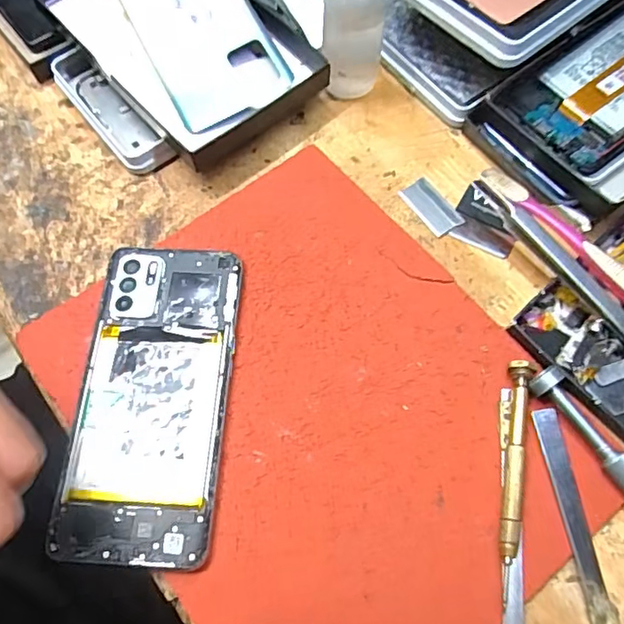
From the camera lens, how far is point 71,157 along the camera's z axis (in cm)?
34.3

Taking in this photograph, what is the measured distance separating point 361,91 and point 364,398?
0.202 meters

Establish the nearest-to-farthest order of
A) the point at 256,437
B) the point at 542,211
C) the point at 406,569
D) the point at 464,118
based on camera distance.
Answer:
the point at 406,569 → the point at 256,437 → the point at 542,211 → the point at 464,118

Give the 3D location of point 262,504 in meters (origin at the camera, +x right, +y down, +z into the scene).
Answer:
(-0.023, 0.090, 0.254)

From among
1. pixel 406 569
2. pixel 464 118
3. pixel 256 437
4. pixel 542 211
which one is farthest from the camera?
pixel 464 118

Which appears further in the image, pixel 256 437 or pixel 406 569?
pixel 256 437

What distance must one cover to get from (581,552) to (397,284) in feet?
0.509

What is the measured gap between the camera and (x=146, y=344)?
0.277m

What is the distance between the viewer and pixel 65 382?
0.278 meters

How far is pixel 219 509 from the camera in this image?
25.3 centimetres

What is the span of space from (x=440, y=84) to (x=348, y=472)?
24.1 centimetres

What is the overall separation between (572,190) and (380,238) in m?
0.111

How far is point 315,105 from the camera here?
13.97 inches

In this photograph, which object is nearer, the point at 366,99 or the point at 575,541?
the point at 575,541

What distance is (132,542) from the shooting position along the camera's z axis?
240 mm

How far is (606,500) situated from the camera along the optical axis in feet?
0.827

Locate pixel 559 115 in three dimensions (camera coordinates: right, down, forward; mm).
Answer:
(138, -109, 308)

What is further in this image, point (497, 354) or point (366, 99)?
point (366, 99)

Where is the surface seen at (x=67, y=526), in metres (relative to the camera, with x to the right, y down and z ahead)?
(-0.110, 0.096, 0.243)

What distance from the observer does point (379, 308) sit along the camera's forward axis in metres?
0.292

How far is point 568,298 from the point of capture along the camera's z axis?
0.953 ft

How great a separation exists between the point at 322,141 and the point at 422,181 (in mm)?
68

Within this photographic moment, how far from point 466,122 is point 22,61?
292 millimetres
